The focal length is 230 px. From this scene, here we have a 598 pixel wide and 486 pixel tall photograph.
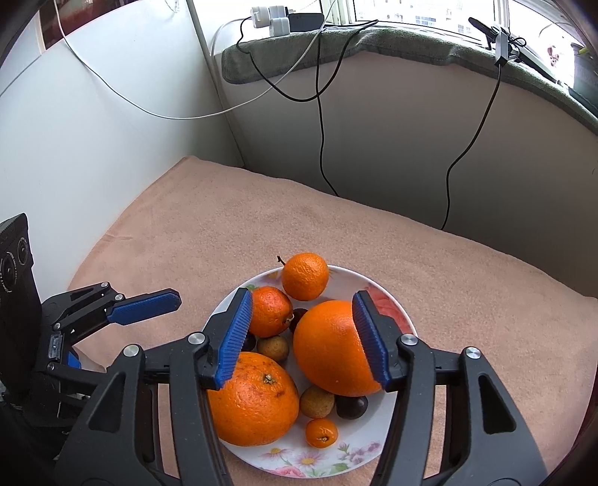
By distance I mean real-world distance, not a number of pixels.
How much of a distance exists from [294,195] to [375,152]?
160 mm

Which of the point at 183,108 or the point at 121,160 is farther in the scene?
the point at 183,108

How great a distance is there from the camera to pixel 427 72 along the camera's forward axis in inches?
8.01

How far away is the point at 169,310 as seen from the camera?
0.453 feet

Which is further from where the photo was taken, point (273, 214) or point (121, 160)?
point (121, 160)

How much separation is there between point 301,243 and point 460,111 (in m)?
0.270

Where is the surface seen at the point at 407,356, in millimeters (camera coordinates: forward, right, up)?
(65, 36, -41)

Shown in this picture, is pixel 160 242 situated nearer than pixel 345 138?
Yes

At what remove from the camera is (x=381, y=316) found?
0.293 feet

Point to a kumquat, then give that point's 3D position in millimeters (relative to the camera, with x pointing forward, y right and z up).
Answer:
(321,433), at (110, 14, -130)

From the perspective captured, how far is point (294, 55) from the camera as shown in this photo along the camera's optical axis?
282 mm

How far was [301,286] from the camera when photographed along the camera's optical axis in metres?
0.162

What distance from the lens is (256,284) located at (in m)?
0.194

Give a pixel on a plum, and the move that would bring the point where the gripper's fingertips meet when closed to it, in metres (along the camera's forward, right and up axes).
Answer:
(351, 406), offset (-0.005, 0.035, -0.082)

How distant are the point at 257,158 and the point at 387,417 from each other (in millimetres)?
555

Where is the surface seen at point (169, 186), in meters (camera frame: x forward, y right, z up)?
(0.378, -0.246, 0.094)

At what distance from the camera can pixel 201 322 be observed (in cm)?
20.9

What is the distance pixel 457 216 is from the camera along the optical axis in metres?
0.328

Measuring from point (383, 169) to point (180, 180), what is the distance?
36.5cm

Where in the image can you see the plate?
[373,441]
